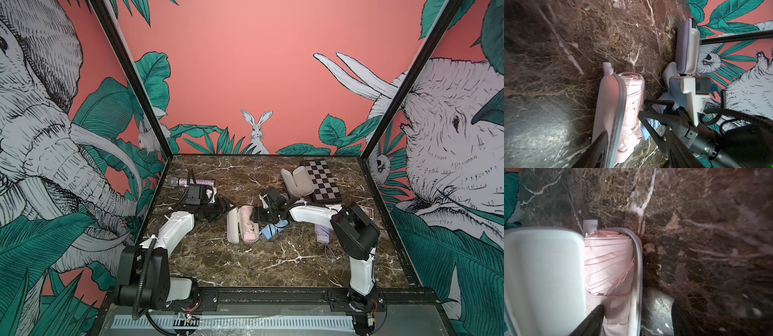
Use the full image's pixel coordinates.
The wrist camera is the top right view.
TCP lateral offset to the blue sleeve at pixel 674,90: 12cm right
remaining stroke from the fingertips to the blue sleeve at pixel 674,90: 20cm
